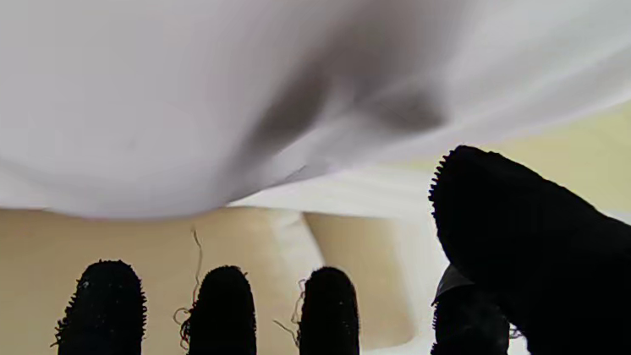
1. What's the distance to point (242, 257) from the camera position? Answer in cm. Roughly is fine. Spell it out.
Thirty-five centimetres.
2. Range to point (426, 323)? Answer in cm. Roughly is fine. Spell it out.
Forty-one centimetres.
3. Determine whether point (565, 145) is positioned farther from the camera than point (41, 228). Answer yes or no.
Yes.
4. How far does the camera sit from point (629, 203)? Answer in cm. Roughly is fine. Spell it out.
Sixty-two centimetres.
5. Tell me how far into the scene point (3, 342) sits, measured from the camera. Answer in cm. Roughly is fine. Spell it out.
Twenty-six centimetres.
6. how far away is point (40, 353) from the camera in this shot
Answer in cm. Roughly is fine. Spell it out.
Twenty-seven centimetres.
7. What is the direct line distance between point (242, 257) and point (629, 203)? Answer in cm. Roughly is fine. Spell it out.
Fifty-five centimetres.
